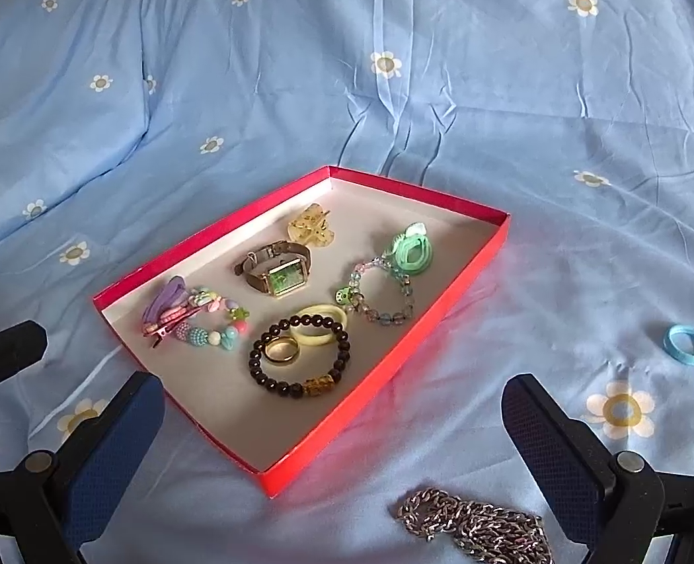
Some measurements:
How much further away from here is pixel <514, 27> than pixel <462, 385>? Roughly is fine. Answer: 10 inches
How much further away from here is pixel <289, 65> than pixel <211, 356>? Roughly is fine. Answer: 13 inches
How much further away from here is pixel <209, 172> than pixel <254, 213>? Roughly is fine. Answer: 8 inches
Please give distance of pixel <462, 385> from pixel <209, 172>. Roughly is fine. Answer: 20 inches
